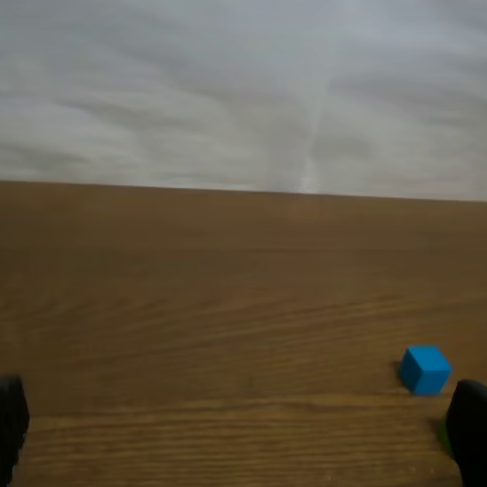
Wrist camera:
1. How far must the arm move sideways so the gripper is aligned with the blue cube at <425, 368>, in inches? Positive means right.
5.4
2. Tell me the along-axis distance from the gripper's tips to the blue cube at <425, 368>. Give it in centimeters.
19.7
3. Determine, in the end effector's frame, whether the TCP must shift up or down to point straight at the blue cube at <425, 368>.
down
